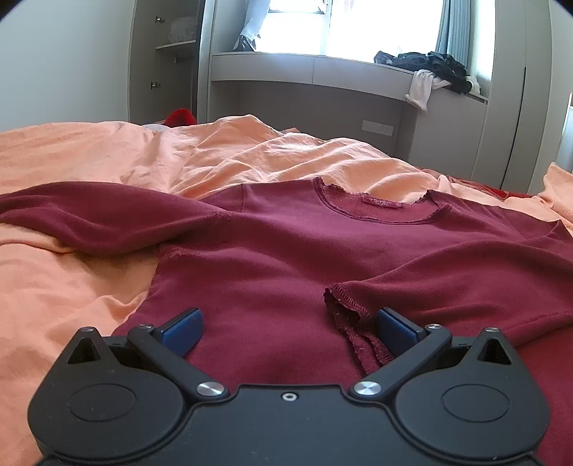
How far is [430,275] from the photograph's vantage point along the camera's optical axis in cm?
18.1

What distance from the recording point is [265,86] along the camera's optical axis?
193.9cm

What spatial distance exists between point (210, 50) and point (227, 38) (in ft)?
0.920

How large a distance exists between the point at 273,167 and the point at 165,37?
2.140 m

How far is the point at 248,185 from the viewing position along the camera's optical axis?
352 millimetres

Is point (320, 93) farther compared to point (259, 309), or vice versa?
point (320, 93)

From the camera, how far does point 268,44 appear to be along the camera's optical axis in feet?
6.196

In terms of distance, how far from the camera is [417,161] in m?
1.568

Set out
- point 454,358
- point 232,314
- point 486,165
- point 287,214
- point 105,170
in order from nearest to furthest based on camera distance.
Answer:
point 454,358 → point 232,314 → point 287,214 → point 105,170 → point 486,165

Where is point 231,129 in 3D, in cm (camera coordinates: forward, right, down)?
(58.1, -14.2, -28.5)

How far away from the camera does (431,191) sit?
0.353 metres

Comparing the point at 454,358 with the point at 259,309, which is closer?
the point at 454,358

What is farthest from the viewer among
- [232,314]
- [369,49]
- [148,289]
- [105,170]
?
[369,49]

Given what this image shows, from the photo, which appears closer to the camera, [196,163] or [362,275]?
[362,275]

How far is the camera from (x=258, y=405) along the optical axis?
0.057 meters

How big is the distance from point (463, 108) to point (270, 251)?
179.5cm

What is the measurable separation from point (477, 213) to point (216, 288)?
0.336 metres

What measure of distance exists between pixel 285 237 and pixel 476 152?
6.059 ft

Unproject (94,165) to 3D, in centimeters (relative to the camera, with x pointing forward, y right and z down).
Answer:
(40.3, -38.8, -16.7)

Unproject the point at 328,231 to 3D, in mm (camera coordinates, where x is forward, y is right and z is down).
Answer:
(244, 34, -16)

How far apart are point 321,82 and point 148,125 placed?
3.699ft

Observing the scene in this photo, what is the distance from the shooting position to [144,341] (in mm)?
83

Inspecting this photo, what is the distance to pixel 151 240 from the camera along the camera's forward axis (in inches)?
9.11
